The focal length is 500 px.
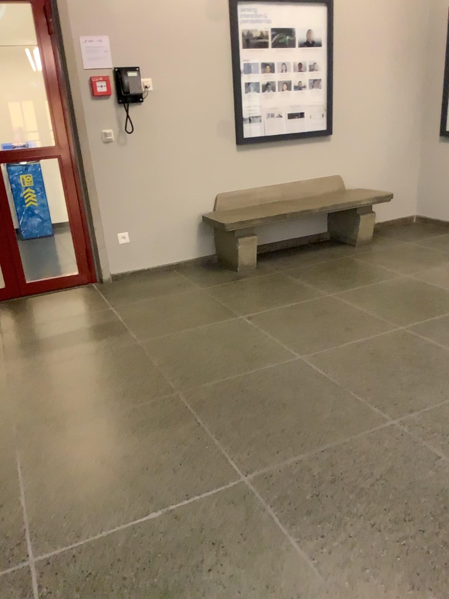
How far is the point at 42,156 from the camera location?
3.70 metres

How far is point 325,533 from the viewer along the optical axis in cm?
150

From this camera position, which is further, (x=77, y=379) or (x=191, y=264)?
(x=191, y=264)

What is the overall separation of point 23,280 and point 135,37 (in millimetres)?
2034

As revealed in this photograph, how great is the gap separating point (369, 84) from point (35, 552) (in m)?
4.65

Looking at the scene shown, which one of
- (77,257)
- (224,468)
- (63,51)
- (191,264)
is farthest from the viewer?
(191,264)

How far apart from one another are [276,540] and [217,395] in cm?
89

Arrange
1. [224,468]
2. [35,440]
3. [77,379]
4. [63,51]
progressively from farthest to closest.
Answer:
[63,51], [77,379], [35,440], [224,468]

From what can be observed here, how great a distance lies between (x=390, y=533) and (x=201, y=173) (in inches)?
131

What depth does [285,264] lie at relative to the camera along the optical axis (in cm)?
423

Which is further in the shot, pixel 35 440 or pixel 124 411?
pixel 124 411

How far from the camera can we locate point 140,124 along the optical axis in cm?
389

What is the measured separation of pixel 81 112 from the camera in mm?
3691

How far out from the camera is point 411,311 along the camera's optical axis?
3.04 meters

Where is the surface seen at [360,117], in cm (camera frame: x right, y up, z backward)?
(131, 168, -474)

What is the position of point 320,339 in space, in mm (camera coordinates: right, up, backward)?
(547, -261, -2799)

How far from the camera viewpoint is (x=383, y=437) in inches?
75.7

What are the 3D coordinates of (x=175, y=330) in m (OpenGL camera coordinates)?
(-0.30, -0.23, -3.06)

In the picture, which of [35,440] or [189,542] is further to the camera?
[35,440]

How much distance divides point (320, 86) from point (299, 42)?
1.39ft

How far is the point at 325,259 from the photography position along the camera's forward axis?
14.0 ft

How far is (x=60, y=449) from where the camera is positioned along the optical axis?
6.54 ft

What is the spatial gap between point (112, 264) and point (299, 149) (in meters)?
1.99
